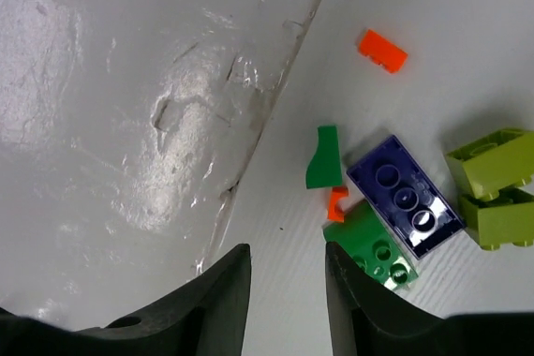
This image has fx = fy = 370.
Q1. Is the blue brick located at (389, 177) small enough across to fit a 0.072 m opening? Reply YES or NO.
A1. YES

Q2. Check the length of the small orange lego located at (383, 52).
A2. about 0.023 m

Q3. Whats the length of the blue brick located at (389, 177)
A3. about 0.063 m

